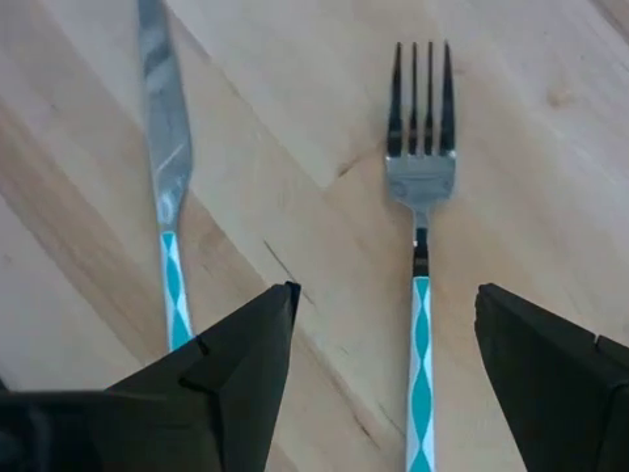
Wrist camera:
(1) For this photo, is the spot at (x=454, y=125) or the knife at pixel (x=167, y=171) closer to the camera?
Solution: The spot at (x=454, y=125).
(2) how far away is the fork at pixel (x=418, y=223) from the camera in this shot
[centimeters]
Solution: Approximately 17.6cm.
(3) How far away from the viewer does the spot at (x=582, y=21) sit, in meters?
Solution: Approximately 0.158m.
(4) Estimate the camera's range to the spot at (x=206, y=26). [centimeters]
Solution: Approximately 19.3cm.
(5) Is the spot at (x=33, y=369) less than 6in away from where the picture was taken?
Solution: No.
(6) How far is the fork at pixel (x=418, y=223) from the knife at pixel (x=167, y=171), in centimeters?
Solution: Approximately 11.6cm.
